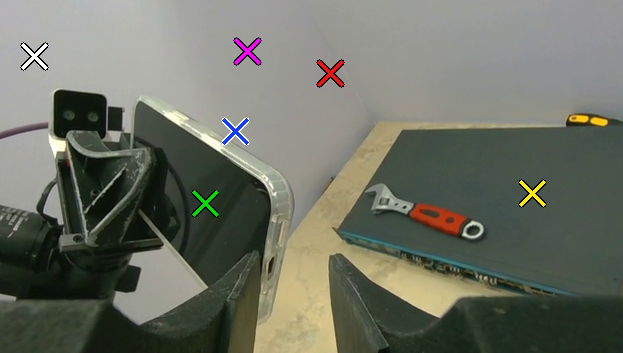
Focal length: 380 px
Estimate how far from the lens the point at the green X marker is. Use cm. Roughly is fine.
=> Roughly 18 cm from the viewpoint.
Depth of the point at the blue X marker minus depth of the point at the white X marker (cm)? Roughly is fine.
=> Estimated 23 cm.
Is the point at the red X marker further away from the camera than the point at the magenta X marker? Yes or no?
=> yes
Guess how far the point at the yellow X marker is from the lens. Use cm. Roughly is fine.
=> The point at the yellow X marker sits about 57 cm away.
